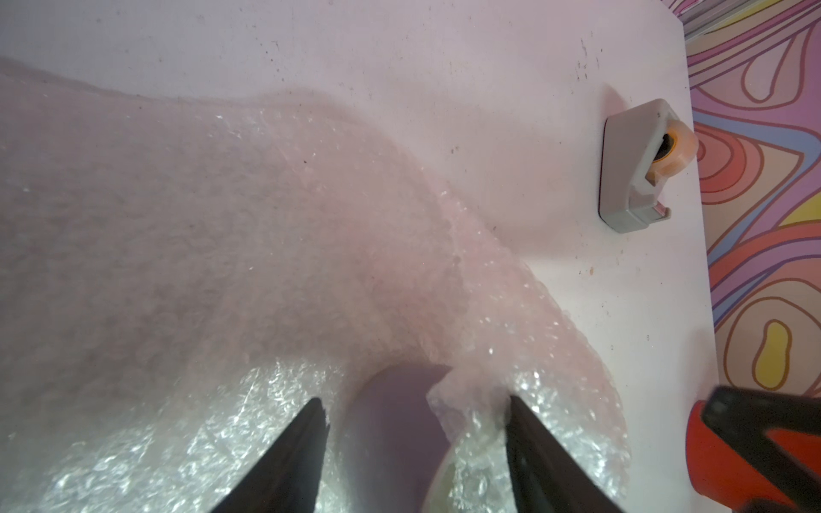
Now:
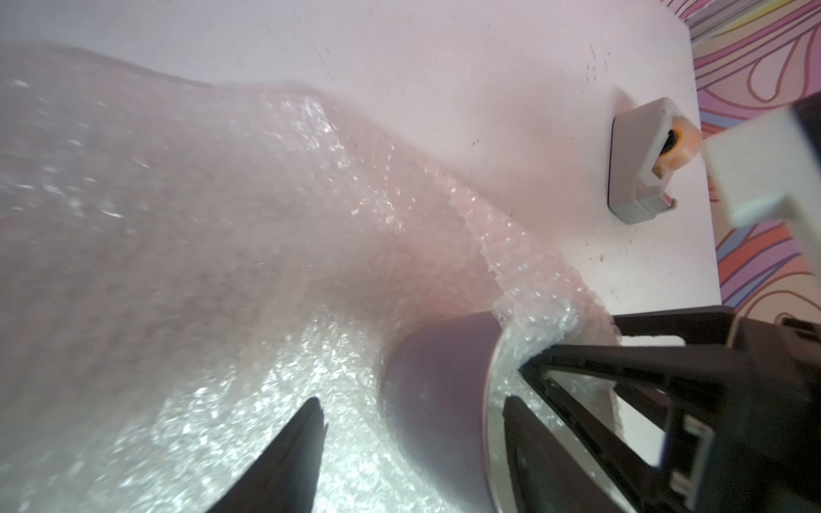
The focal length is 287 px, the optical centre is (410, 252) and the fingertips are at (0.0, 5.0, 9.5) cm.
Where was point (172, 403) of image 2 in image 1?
[63, 483]
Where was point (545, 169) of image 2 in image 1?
[532, 178]
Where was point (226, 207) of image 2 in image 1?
[142, 237]
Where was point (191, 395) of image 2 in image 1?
[91, 469]
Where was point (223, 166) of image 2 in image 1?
[140, 189]
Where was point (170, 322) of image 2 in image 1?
[61, 383]
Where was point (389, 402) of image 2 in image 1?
[345, 456]
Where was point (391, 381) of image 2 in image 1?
[348, 433]
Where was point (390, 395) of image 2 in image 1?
[346, 449]
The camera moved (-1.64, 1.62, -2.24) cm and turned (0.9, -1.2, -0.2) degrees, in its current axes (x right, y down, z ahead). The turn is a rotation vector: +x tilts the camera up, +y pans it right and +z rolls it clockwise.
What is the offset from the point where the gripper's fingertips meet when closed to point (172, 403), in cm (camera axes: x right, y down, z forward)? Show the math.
In image 1: (63, 483)
Lens distortion: small
Corrected for the turn = (63, 483) rotated by (-0.9, 1.2, 0.2) degrees = (72, 483)
Shift in x = 72 − 172 = -100 px
Pixels from centre = 72 − 410 = -338 px
Depth = (focal length × move right − pixels from centre × move ahead) ÷ shift = (287 × (-1.64) − (-338) × (-2.24)) ÷ (-100) = (-470.68 − 757.12) ÷ (-100) = -1227.8 ÷ (-100) = 12.3 cm
Right of the camera ≈ -10.2 cm
Down from the camera ≈ 6.1 cm
Offset = (right, down, depth) − fingertips = (-10.2, 6.1, 12.3) − (0.0, 5.0, 9.5) = (-10.2, 1.1, 2.8) cm
Between the fingers? no
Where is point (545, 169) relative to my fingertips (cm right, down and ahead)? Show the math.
In image 1: (532, 178)
Lens distortion: small, but non-square pixels can throw off triangulation
Depth ≈ 26.1 cm
Right of the camera ≈ 12.2 cm
Down from the camera ≈ -7.0 cm
Offset = (right, down, depth) − fingertips = (12.2, -7.0, 26.1) − (0.0, 5.0, 9.5) = (12.2, -12.0, 16.6) cm
Between the fingers? no
